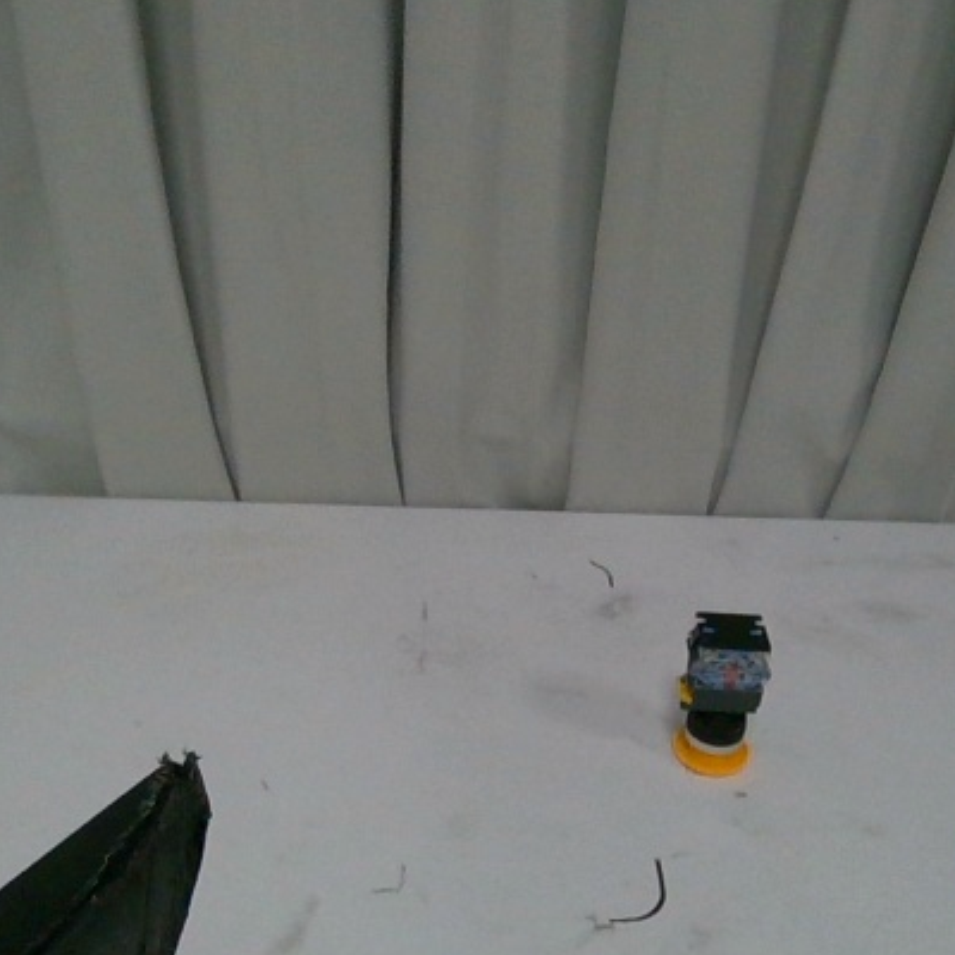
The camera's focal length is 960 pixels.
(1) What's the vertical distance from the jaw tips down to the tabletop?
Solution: The tips are 26.0 centimeters up.
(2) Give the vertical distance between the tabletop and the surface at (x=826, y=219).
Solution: Its height is 22.2 centimeters.
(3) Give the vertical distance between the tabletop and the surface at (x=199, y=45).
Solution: It's 30.3 centimeters up.
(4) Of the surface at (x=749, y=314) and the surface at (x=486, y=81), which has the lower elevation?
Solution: It's the surface at (x=749, y=314).
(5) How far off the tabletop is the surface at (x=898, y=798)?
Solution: It's 0.0 centimeters up.
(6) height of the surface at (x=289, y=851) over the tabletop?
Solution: Its height is 0.0 centimeters.
